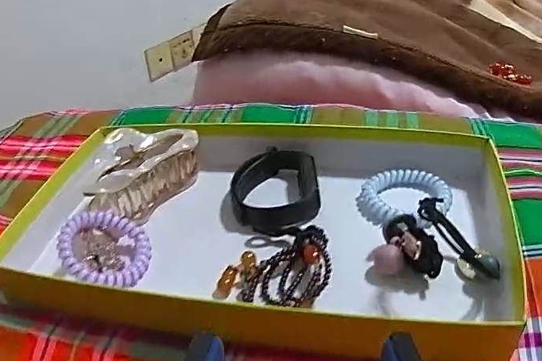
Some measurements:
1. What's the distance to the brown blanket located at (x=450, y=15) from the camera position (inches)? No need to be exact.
24
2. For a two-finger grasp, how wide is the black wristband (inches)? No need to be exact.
2
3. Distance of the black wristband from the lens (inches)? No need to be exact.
11
